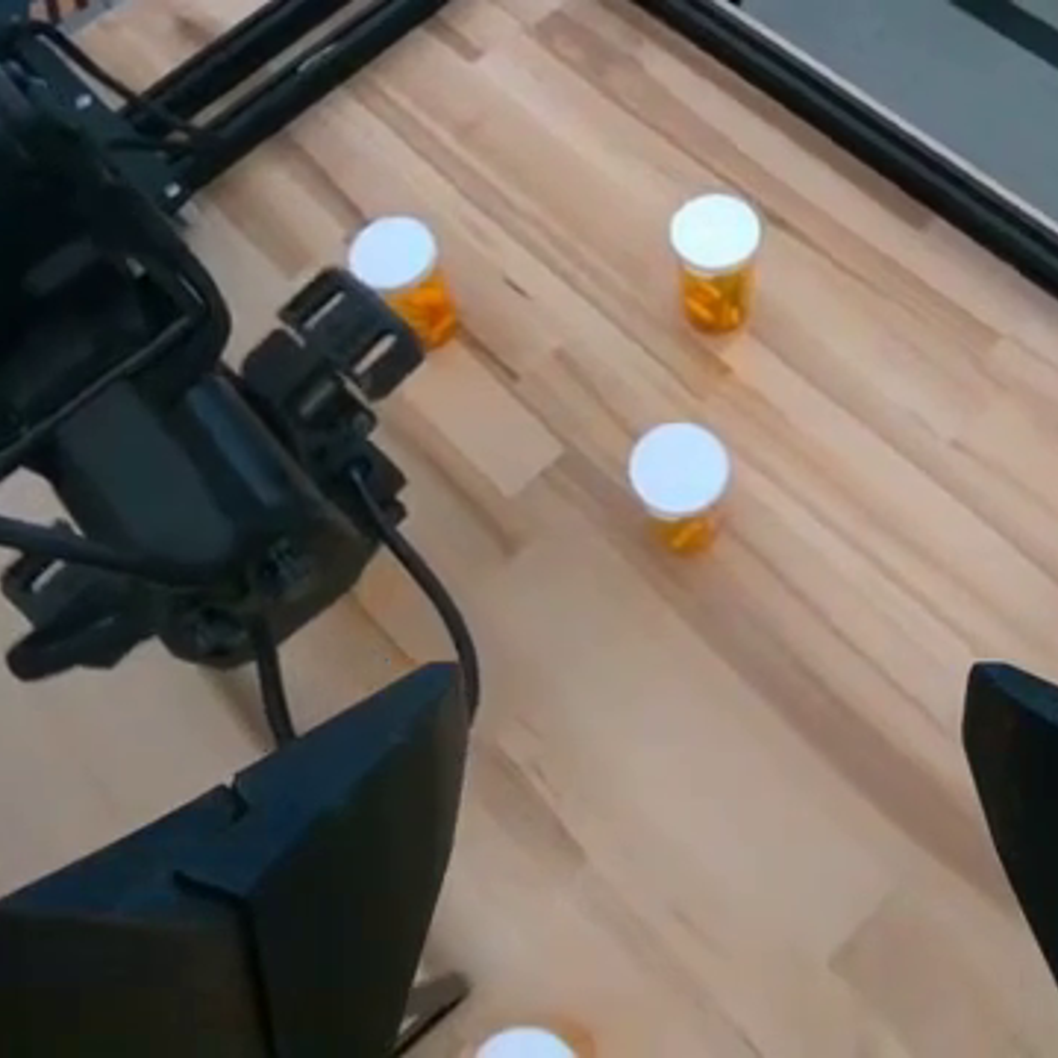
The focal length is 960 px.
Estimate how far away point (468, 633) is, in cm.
48.6
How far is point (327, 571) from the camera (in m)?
0.283
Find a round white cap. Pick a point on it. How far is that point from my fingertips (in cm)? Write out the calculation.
Where the fingertips would meet: at (730, 697), depth ≈ 10.9 cm
Round white cap: at (712, 224), depth ≈ 48.3 cm
Forward = object depth - fingertip depth = 48.3 - 10.9 = 37.4 cm
Right of the fingertips ≈ 2.7 cm
Down from the fingertips ≈ -17.6 cm
Total distance = sqrt(forward^2 + right^2 + down^2) = sqrt(37.4^2 + 2.7^2 + (-17.6)^2) = 41.4 cm
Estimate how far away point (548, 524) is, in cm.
50.4
